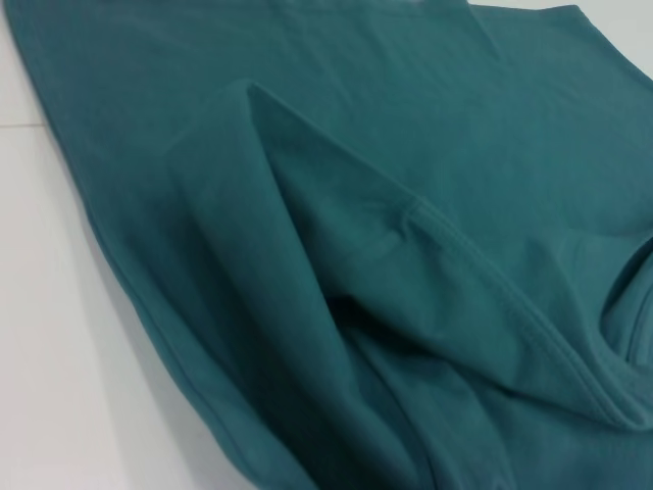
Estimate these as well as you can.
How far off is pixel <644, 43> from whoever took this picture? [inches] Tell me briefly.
Looks like 25.7 inches.
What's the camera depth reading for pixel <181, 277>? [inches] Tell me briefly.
Approximately 10.2 inches.
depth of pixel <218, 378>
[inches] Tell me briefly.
Estimated at 9.2 inches.
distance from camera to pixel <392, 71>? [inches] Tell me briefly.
Roughly 17.3 inches.
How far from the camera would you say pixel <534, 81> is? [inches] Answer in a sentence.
Its depth is about 19.7 inches.
